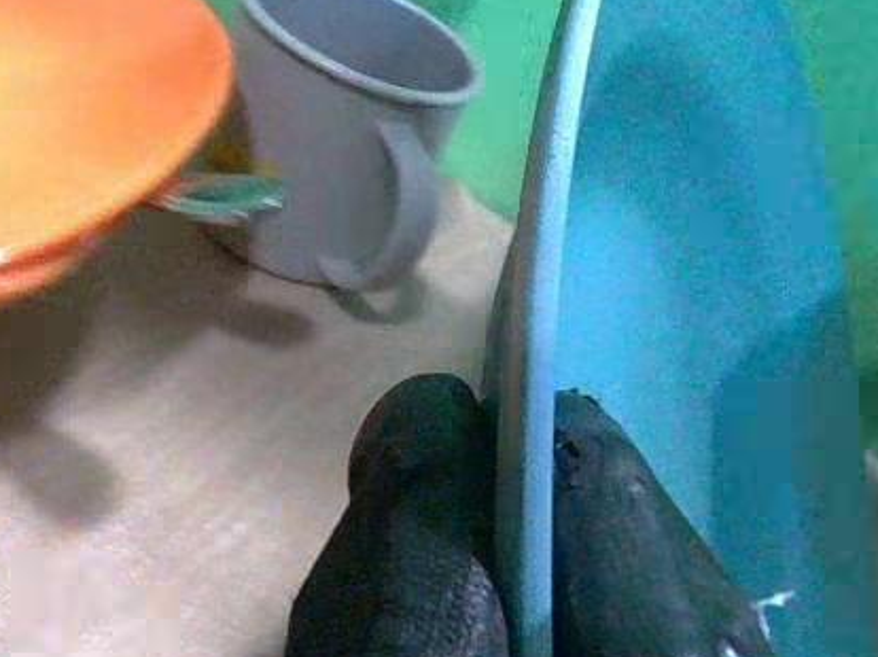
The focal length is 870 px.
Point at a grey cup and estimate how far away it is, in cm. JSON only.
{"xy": [344, 126], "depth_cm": 24.8}
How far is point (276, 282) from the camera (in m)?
0.30
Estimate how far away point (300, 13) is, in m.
0.29
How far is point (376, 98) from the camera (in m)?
0.24
